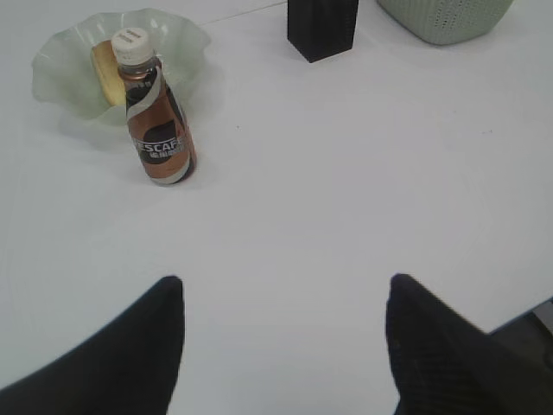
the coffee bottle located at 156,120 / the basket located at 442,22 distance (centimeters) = 41.0
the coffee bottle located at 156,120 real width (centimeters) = 4.6
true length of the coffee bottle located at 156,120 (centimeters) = 15.9
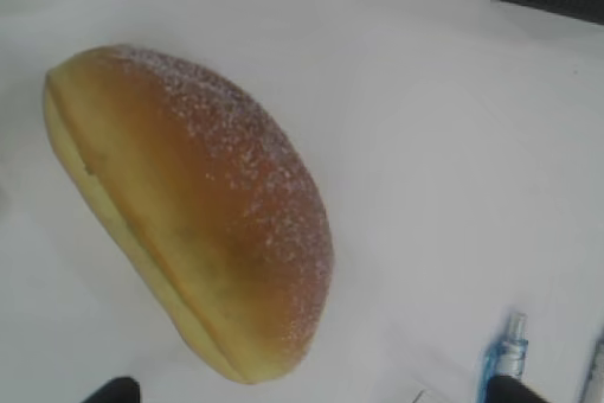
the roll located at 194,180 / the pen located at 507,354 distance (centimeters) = 16.3
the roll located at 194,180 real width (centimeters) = 5.6
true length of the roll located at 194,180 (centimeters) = 10.5
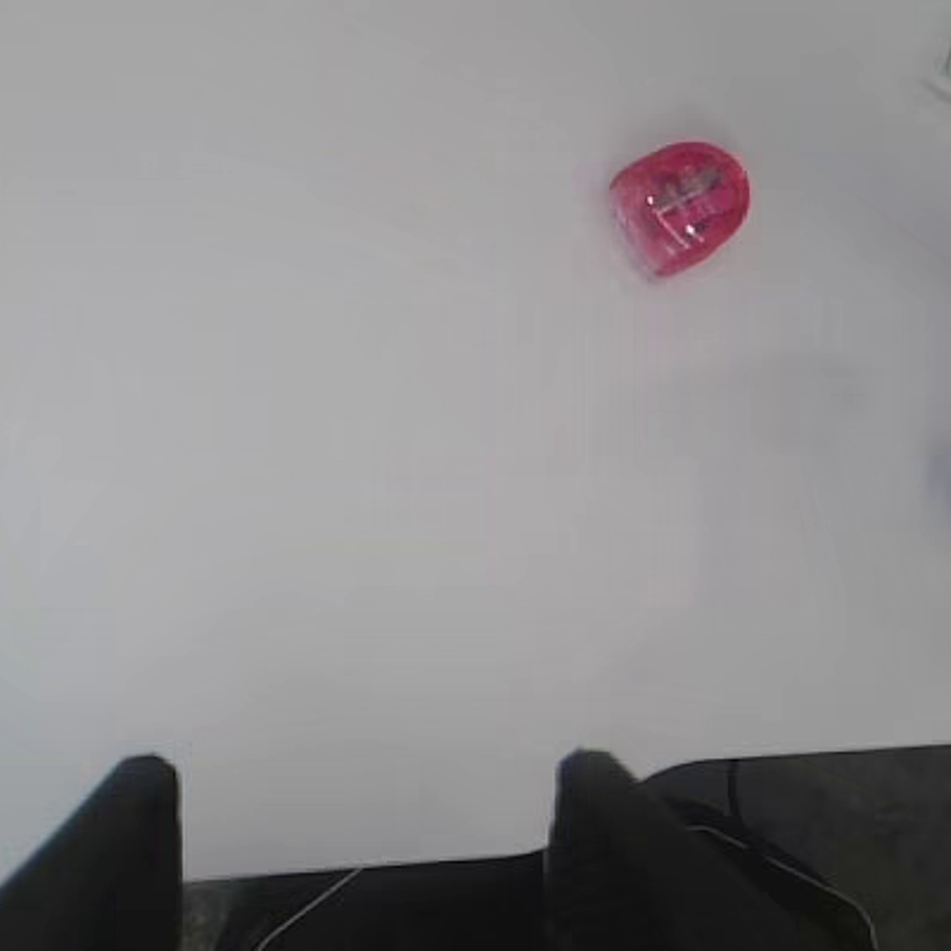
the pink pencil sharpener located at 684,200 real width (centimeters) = 4.2
